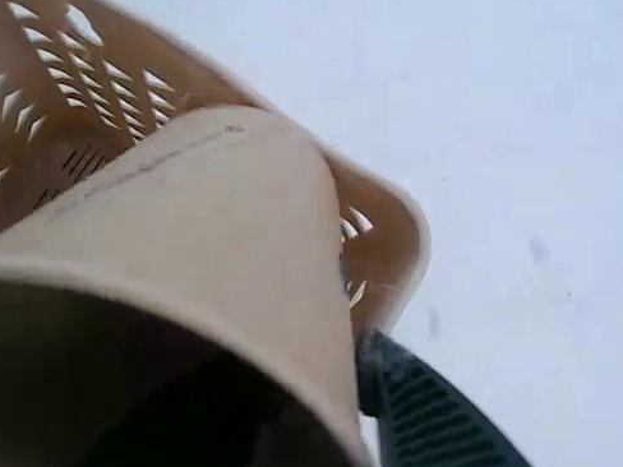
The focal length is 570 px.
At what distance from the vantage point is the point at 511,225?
1.024 ft

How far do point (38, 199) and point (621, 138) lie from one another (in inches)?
12.08

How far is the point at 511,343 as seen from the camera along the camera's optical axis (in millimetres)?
304

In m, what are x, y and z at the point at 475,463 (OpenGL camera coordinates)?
(0.026, -0.036, -0.088)

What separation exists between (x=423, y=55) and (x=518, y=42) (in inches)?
2.24

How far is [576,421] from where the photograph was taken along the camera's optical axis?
30.3 cm

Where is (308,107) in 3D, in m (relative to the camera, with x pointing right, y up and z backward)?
(-0.002, 0.066, -0.304)

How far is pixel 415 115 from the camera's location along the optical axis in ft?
1.02

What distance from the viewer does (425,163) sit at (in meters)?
0.31

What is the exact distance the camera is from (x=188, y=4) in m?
0.30

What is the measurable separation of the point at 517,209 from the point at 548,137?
46mm

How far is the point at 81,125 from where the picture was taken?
0.27m

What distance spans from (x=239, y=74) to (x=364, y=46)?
69 mm

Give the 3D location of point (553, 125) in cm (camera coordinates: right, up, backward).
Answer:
(13.5, 6.0, -32.3)

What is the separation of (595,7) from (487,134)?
0.340 feet

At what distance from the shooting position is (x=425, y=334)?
0.977 feet

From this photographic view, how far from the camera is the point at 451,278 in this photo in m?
0.30
